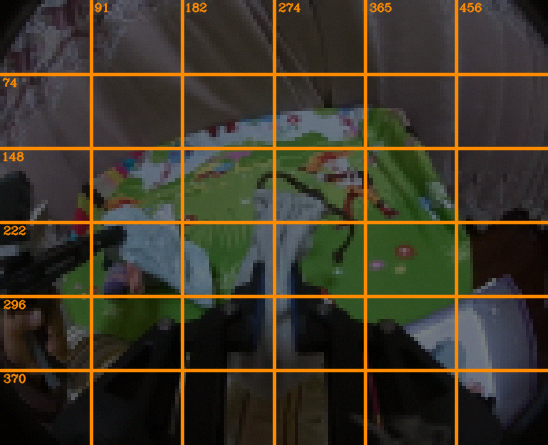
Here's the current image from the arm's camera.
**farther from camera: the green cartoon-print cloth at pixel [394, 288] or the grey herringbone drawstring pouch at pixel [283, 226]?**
green cartoon-print cloth

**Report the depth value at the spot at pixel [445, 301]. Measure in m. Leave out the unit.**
0.19

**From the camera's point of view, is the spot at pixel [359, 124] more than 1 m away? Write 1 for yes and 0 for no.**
0

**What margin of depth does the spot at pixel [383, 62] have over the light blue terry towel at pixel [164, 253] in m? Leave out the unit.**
0.20

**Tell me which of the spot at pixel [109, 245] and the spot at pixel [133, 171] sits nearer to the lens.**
spot at pixel [109, 245]

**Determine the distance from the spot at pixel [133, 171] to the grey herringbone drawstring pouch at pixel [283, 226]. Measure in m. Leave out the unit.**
0.73

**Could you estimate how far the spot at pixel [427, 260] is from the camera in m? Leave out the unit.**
0.24

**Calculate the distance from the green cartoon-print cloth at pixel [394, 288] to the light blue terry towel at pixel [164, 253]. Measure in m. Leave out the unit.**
0.28

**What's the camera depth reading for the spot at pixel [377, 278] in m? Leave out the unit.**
0.25

